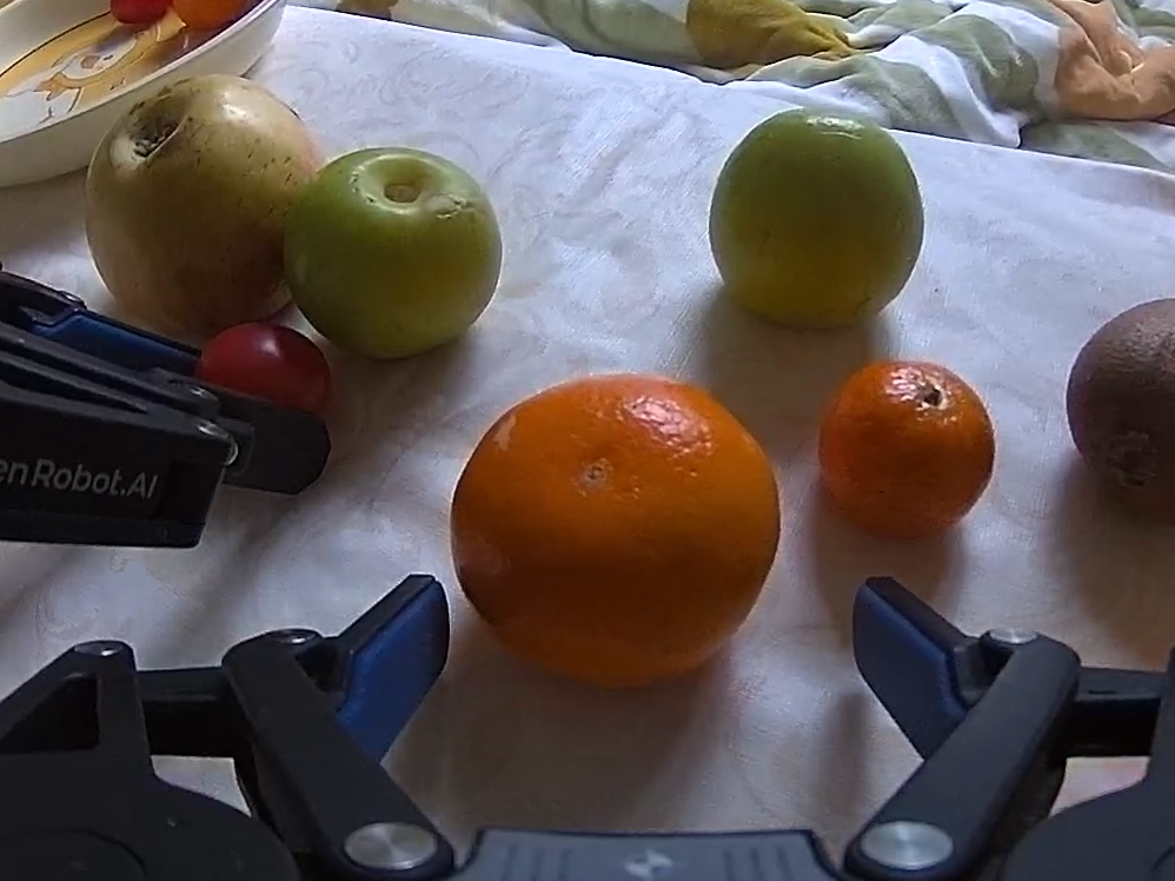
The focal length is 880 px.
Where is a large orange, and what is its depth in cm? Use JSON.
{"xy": [617, 507], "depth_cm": 13.3}
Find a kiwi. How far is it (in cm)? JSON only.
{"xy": [1173, 406], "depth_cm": 15.8}
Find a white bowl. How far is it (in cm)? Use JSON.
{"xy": [28, 92], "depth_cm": 30.9}
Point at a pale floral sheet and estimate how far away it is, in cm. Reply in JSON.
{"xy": [781, 726], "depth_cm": 14.9}
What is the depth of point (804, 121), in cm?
19.7
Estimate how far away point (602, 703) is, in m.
0.15
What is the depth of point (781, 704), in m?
0.15
